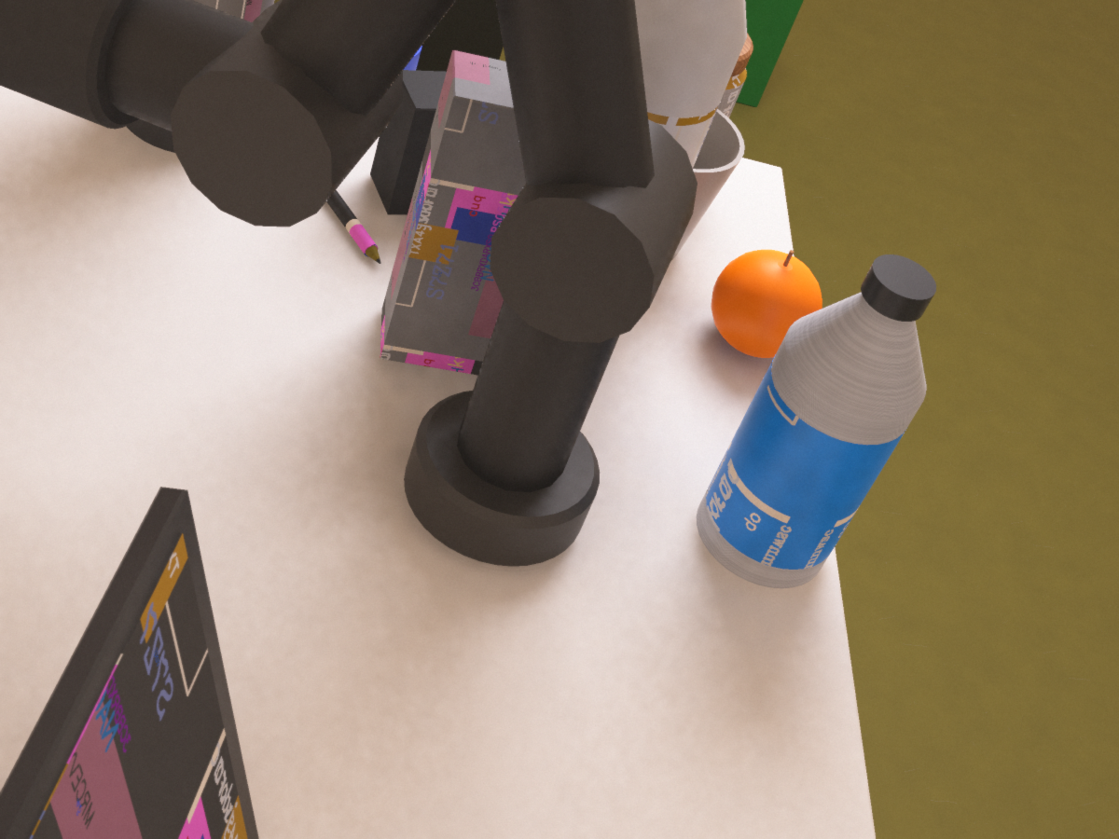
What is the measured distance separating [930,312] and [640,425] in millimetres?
1840

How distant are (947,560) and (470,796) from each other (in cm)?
162.6

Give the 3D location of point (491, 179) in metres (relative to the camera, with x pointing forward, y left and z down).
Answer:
(0.752, 0.032, -0.113)

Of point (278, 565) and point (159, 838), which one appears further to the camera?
point (278, 565)

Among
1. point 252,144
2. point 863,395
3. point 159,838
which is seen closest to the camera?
point 159,838

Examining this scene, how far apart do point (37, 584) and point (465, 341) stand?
0.254m

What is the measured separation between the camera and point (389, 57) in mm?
608

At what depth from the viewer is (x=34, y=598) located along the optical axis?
666 mm

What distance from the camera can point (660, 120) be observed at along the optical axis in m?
0.788

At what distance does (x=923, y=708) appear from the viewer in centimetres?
197.6

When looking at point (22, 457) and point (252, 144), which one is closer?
point (252, 144)

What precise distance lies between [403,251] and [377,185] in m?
0.135

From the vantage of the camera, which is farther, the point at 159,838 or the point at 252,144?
the point at 252,144

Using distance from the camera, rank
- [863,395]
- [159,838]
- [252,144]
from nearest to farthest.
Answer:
[159,838]
[252,144]
[863,395]

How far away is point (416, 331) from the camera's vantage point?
81.6 cm

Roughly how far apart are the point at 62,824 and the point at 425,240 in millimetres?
434

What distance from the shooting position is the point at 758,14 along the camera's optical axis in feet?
9.081

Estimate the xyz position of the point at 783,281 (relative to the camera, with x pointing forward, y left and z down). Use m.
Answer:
(0.881, -0.124, -0.076)

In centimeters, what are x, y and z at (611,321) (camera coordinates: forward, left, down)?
(64.6, -2.1, -4.0)

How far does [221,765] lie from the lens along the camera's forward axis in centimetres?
50.3

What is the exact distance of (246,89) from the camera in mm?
603

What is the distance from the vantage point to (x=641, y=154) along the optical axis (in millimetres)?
630

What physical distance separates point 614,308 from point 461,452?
5.43 inches
